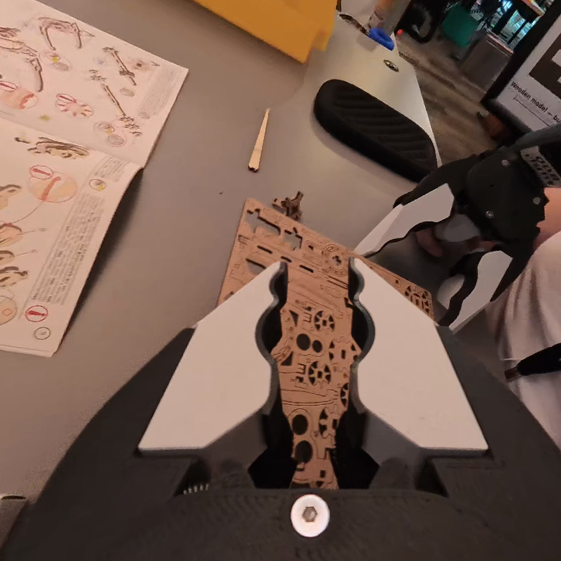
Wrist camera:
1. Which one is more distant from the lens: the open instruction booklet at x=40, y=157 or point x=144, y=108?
point x=144, y=108
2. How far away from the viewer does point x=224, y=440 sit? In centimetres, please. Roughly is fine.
That's 7 centimetres.
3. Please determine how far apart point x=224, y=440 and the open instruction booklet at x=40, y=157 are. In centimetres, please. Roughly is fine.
~22 centimetres
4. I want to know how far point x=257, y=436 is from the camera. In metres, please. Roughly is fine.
Approximately 0.07 metres.
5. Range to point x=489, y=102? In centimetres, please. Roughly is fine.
I'd say 70 centimetres.
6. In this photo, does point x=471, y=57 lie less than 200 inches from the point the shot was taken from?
yes
